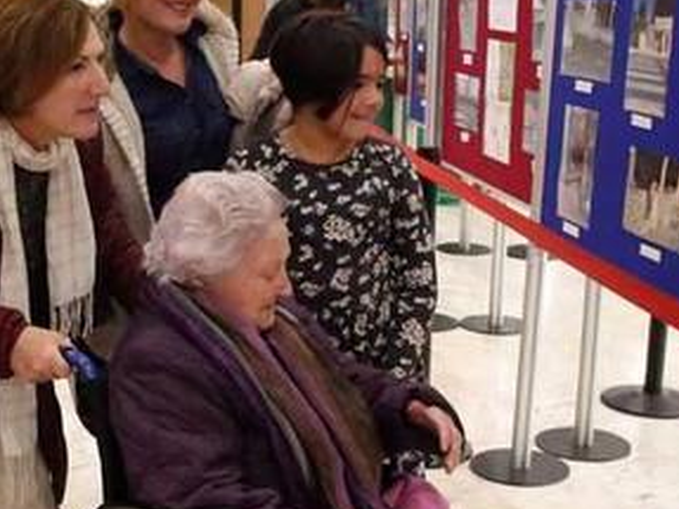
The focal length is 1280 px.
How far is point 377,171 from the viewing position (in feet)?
8.12

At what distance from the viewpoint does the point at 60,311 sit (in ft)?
6.86

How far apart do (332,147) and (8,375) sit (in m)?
0.84

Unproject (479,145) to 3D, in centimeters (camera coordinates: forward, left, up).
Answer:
(392, -41, 32)

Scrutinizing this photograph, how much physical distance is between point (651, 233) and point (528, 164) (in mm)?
984

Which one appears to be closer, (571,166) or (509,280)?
(571,166)

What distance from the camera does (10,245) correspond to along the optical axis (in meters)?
1.97

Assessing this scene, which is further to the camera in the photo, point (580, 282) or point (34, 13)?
point (580, 282)

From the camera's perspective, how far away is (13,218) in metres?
1.96

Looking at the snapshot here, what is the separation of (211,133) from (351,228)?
358 mm

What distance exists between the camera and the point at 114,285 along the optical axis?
229 cm

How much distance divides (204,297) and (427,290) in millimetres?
759

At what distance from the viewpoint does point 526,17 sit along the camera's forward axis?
3.50 meters

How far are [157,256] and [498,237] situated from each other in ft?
10.7

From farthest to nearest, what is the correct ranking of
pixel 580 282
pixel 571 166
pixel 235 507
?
pixel 580 282
pixel 571 166
pixel 235 507

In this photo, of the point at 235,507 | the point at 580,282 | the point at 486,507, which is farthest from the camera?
the point at 580,282

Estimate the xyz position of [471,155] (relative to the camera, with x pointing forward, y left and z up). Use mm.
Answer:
(4001, -394, 298)

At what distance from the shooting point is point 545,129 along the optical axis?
10.1 ft

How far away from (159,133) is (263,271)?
2.20 feet

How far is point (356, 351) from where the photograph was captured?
2495 mm

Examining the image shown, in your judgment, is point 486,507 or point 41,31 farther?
point 486,507

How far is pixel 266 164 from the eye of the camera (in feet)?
8.00

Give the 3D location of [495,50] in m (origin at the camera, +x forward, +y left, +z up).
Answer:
(3.76, -0.43, 0.57)
